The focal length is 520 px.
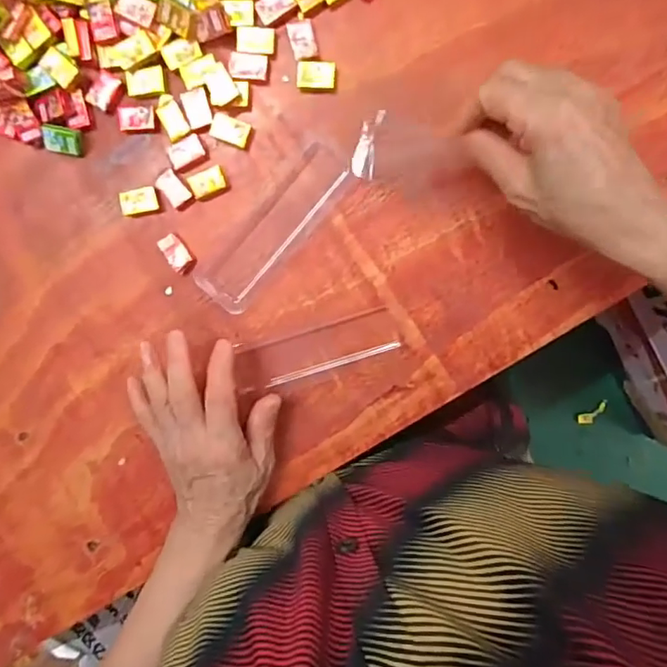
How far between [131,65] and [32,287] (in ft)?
0.575

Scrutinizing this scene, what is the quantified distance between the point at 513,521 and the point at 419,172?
23.0 centimetres

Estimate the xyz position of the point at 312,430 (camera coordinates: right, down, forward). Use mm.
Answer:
(-16, 72, 395)

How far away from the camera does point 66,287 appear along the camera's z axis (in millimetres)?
392

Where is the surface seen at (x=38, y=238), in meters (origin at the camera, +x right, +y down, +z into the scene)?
(-0.219, -0.071, 0.387)

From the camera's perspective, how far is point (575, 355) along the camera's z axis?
3.400ft

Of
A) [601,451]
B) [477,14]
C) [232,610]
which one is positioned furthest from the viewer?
[601,451]

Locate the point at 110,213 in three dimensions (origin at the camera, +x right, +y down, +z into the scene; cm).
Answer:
(-16.4, -8.9, 38.4)

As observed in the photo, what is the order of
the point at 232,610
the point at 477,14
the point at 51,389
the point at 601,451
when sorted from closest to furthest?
the point at 232,610
the point at 477,14
the point at 51,389
the point at 601,451

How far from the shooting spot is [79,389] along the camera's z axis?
40.1 cm

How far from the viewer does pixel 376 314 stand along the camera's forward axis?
0.382m

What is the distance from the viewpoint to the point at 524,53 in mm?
348

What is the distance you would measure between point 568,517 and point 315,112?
29.6 centimetres

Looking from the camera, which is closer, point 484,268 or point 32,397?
point 484,268

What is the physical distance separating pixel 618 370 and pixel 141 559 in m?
0.920

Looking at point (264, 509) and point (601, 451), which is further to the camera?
point (601, 451)

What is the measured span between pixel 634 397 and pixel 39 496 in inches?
39.17

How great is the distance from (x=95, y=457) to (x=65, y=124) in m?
0.247

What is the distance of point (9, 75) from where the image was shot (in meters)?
0.346

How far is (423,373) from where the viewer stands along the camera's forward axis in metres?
0.382

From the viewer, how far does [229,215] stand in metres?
0.376

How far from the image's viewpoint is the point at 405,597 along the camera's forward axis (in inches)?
9.89

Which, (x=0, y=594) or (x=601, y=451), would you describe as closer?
(x=0, y=594)
